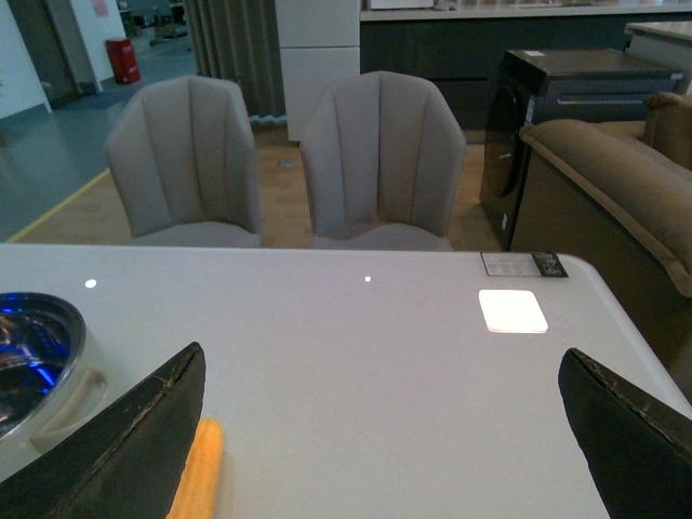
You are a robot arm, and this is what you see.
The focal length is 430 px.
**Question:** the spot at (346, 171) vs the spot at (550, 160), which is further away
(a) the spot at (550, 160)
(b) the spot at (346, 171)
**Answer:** (a) the spot at (550, 160)

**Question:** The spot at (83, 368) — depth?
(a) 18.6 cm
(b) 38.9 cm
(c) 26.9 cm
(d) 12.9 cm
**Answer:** (b) 38.9 cm

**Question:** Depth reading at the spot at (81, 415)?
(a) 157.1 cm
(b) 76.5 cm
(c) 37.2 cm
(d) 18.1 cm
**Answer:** (c) 37.2 cm

